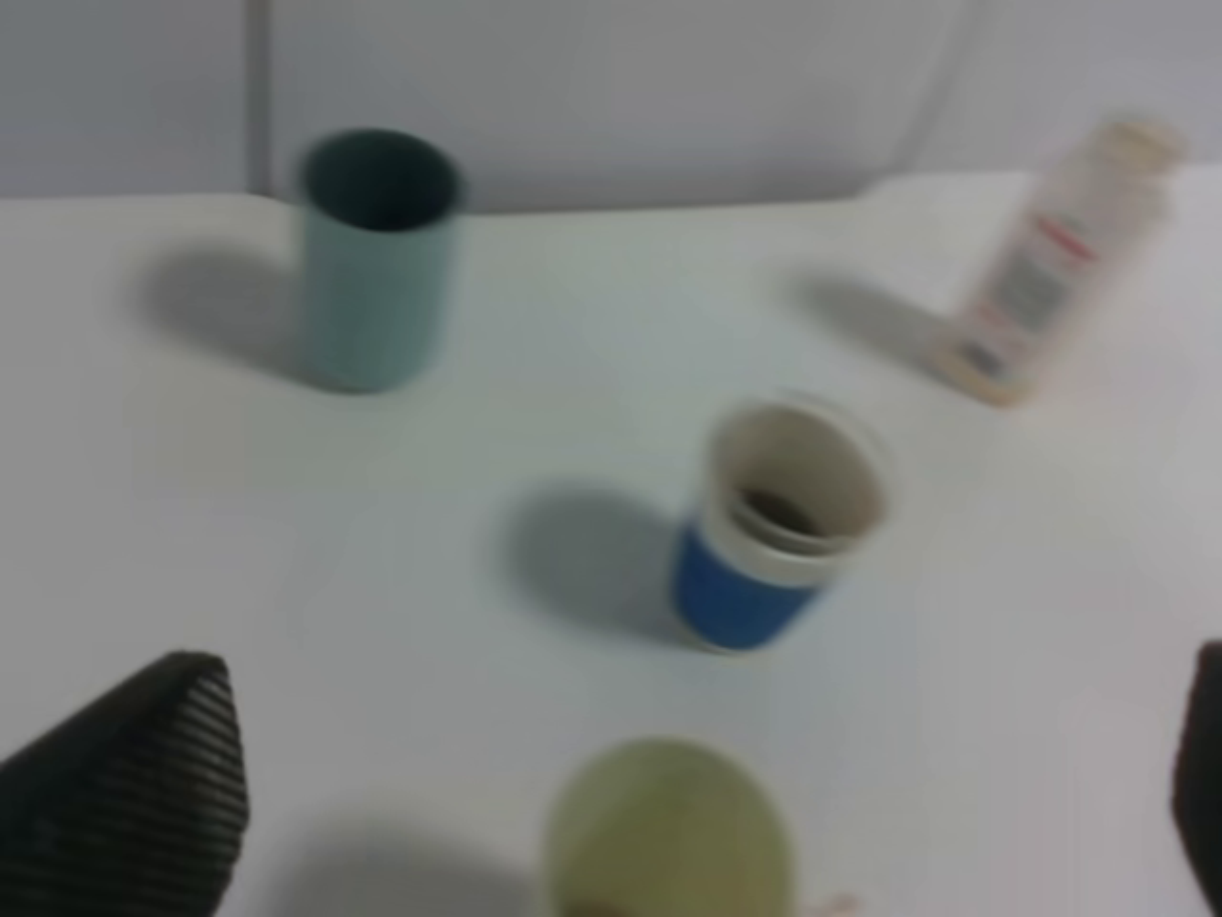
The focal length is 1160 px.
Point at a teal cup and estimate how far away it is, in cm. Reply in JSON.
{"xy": [379, 258], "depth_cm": 46.9}
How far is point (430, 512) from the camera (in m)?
0.49
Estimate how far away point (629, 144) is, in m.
0.64
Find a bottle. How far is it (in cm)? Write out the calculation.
Location: (1049, 268)
Opposite edges: (1018, 222), (1102, 286)
Size in the image = √((1102 - 1018)² + (286 - 222)²) = 106 px
Real size ≈ 4.8 cm
Distance from the camera = focal length × real size / size in the image = 1160 × 4.8 / 106 = 52.5 cm
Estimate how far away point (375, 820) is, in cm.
39.5
